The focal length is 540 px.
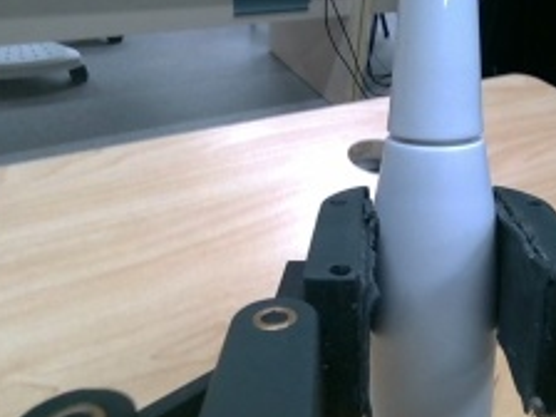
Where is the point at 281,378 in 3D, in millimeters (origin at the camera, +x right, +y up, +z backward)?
(1, -19, -61)

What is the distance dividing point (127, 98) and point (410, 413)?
168.5 cm

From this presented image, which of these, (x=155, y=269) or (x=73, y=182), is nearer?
(x=155, y=269)

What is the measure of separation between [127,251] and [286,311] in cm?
25.4

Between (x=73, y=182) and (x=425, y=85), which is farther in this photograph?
(x=73, y=182)

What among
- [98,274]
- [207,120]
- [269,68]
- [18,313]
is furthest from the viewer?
[269,68]

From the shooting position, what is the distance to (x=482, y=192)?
9.1cm

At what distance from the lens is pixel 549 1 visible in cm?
118.0

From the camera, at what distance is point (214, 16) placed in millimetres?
1365

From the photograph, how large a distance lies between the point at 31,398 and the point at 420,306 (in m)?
0.204

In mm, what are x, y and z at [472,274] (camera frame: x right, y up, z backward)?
(34, -12, -91)

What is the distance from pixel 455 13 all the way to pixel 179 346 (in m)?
0.212

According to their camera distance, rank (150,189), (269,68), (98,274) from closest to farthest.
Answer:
(98,274) → (150,189) → (269,68)

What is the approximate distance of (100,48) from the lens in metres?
1.947

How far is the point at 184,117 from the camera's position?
159.2 cm

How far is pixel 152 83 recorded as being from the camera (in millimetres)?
1763

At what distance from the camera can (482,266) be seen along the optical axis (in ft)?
0.300

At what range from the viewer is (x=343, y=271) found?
78 mm

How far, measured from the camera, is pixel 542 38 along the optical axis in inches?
48.24

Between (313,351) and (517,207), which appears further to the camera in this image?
(517,207)

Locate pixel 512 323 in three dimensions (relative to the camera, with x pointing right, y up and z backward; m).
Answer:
(0.039, -0.019, -0.085)

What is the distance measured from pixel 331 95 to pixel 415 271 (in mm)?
1665

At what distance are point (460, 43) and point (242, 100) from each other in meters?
1.633
